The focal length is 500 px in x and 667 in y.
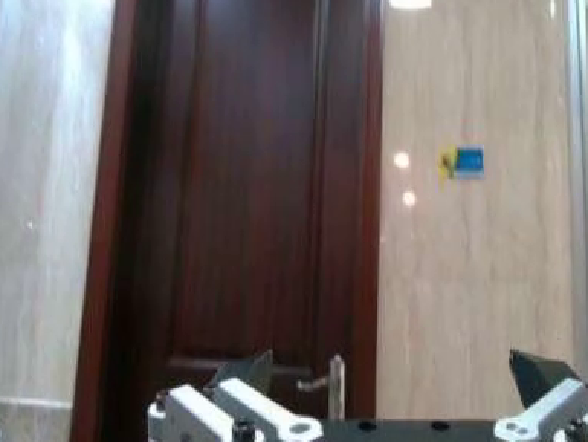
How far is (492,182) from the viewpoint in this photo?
127.6cm

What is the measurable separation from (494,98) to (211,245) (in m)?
0.885

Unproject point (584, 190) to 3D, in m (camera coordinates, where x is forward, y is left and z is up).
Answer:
(1.179, -0.746, 0.058)

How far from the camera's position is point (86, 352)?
4.771ft

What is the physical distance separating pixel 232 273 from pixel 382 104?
577 mm

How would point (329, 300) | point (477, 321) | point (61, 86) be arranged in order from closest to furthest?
point (477, 321) < point (329, 300) < point (61, 86)

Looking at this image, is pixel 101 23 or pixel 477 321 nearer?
pixel 477 321

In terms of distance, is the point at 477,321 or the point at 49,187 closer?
the point at 477,321

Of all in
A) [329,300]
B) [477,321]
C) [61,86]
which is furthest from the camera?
[61,86]

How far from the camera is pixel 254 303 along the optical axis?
1.491 m

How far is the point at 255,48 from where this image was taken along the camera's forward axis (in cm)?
160.1

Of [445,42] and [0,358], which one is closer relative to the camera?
[445,42]

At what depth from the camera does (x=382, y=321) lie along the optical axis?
51.15 inches

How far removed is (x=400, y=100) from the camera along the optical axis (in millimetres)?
1364

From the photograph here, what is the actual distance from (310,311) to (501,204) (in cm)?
58.1

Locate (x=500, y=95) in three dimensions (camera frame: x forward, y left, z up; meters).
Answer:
(1.299, -0.571, 0.261)

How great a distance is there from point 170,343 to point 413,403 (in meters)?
0.723

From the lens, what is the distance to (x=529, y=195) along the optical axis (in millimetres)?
1248

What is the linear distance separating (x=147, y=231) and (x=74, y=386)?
0.374 metres

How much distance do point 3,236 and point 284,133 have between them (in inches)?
33.39

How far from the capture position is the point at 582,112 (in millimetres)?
1198

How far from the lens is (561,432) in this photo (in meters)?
0.130

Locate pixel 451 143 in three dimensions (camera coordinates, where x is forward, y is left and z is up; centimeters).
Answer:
(131.5, -43.4, 16.2)
